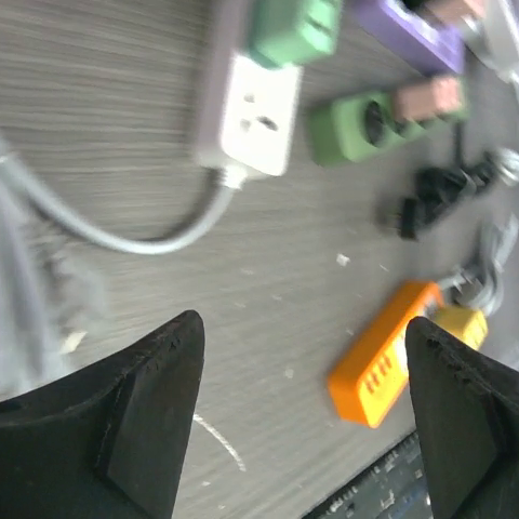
Question: A helper must lay a rope straight from the camera to one object. Which requires the shortest rope, the orange power strip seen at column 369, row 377 or the green plug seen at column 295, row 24?
Answer: The green plug.

Question: If the gripper sweeps from the far right of the camera view to the far left, does it pass the orange power strip after or before passing its current position?
Answer: Before.

Question: Which side edge of the frame is the orange power strip closest to: left or right?
Answer: Right.

Question: A rangefinder aimed at the orange power strip accidentally measured the green plug instead. Is the resulting reading for the orange power strip too high or too low?
Answer: Too low.

Question: If this photo were turned upside down, which would then appear higher in it: the orange power strip or the green plug?
Answer: The orange power strip.

